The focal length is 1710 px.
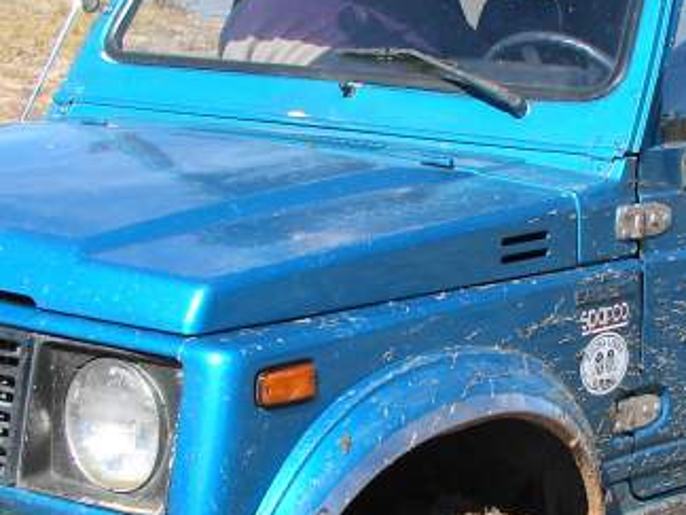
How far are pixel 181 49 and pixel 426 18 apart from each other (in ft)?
2.36

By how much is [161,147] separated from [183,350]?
3.77 feet

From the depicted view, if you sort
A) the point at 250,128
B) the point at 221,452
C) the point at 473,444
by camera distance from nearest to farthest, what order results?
1. the point at 221,452
2. the point at 473,444
3. the point at 250,128

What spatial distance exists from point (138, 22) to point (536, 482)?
180cm

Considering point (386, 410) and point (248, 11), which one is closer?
point (386, 410)

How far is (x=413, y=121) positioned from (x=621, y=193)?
53 centimetres

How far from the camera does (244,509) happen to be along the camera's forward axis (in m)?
2.79

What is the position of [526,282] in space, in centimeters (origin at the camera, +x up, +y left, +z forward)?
(-5, -36, 335)

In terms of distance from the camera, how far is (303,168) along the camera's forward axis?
11.8 ft

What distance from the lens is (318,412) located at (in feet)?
9.50

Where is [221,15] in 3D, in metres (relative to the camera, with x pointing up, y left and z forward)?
(0.63, 0.32, 4.47)

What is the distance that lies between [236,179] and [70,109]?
1130 mm

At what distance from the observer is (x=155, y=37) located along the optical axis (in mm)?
4544

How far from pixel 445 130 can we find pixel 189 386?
4.16 feet

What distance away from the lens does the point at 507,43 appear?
395 centimetres

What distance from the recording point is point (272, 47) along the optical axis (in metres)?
4.25

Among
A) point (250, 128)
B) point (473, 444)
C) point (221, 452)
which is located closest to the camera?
point (221, 452)

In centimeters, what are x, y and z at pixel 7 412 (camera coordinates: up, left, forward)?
(-27, 58, 294)

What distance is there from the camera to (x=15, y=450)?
293 cm

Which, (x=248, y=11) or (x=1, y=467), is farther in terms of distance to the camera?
(x=248, y=11)

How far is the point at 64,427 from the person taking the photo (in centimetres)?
292

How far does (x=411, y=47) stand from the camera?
13.2ft

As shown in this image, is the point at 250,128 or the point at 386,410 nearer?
the point at 386,410
